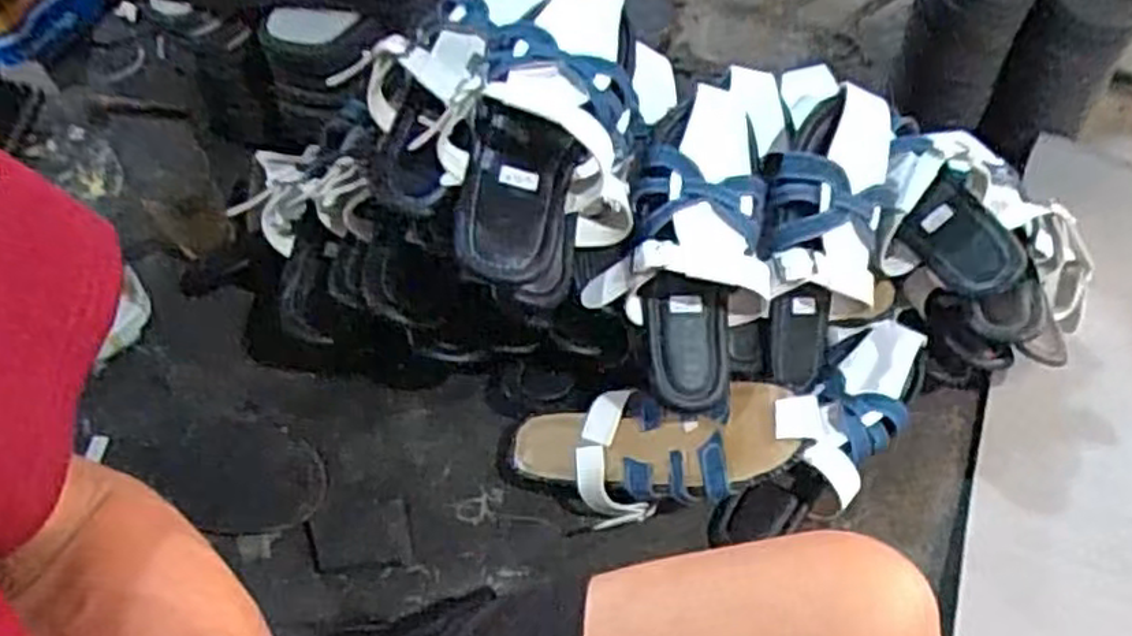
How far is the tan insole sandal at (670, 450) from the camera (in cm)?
68.7
